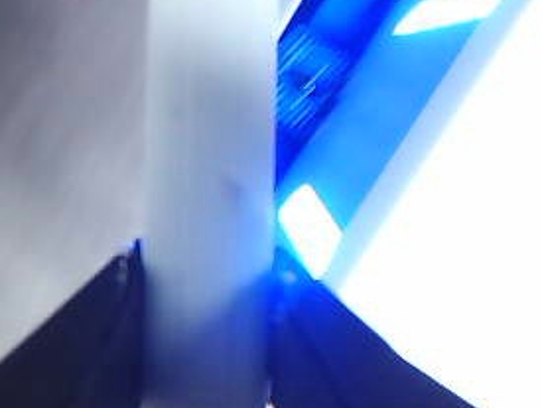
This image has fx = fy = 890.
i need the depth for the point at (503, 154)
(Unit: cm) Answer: Roughly 25.7 centimetres.
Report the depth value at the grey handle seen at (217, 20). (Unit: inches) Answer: About 4.4 inches.
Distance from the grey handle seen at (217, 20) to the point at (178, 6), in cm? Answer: 0.5 centimetres or so.
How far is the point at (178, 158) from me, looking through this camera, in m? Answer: Maybe 0.113 metres.
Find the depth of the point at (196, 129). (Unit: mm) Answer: Around 112 millimetres.
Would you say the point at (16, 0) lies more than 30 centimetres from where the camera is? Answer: no
